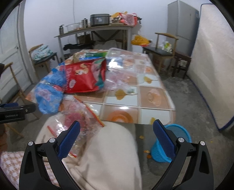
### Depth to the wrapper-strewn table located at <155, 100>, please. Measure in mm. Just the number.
254

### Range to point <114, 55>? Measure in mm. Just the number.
423

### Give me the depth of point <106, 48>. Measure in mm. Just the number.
1458

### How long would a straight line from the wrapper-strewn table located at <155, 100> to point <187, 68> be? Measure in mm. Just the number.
1489

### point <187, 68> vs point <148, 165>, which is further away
point <187, 68>

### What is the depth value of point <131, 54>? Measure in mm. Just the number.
615

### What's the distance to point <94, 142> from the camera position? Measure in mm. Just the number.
182

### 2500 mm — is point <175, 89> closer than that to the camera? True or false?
true

